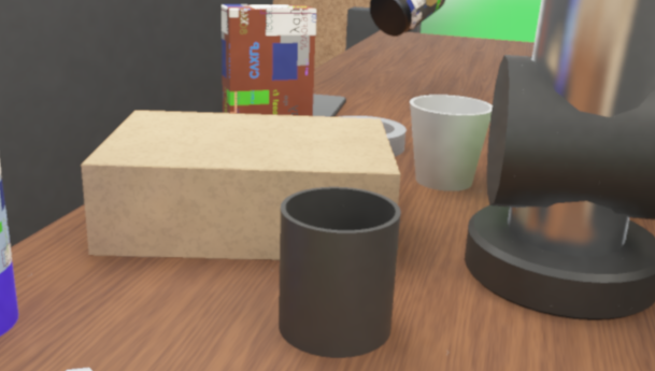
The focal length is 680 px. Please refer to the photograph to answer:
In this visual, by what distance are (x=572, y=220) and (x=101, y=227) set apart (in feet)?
1.121

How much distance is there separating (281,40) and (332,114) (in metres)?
0.195

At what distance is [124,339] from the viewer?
1.387ft

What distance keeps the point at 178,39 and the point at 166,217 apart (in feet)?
3.126

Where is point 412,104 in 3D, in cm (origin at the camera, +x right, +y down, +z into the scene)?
(8.4, -8.0, 67.8)

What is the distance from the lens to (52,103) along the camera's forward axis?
1041 millimetres

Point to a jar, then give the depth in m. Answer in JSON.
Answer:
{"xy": [404, 1], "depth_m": 0.954}

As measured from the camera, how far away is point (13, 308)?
1.414 ft

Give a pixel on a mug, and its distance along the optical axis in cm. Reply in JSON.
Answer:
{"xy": [337, 270], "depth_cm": 39.2}

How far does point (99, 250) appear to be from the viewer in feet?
1.717

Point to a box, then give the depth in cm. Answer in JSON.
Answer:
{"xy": [268, 59], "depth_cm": 75.3}

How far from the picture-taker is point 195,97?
4.934ft

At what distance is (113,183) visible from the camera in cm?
50.5

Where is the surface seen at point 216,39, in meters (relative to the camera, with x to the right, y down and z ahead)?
(-0.255, -0.336, 1.570)

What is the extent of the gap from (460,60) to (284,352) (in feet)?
3.623

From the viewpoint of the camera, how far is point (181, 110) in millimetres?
1449

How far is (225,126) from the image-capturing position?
60.7cm
